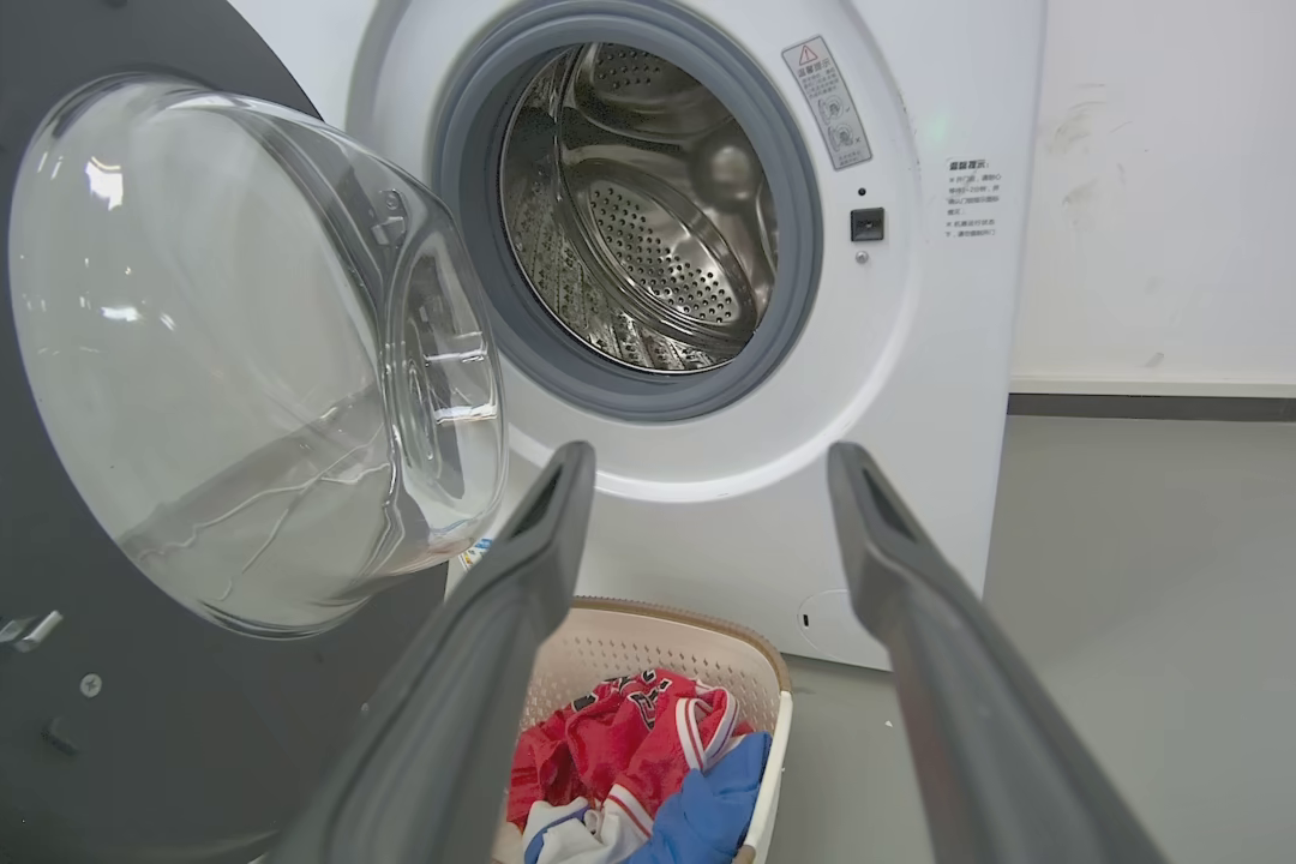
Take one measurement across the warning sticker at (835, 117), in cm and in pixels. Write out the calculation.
Physical span ≈ 8.1 cm
Opposite edges: (801, 42), (857, 164)
Span in pixels = sqrt((857 - 801)^2 + (164 - 42)^2) = 134 px
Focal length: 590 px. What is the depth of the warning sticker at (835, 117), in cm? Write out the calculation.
Distance = focal length * physical span / span in pixels = 590 * 8.1 / 134 = 35.7 cm
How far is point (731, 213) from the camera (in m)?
0.818
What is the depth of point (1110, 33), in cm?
74.0
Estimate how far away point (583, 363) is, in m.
0.597
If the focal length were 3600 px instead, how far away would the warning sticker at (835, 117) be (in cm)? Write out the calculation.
Distance = focal length * physical span / span in pixels = 3600 * 8.1 / 134 = 217.6 cm
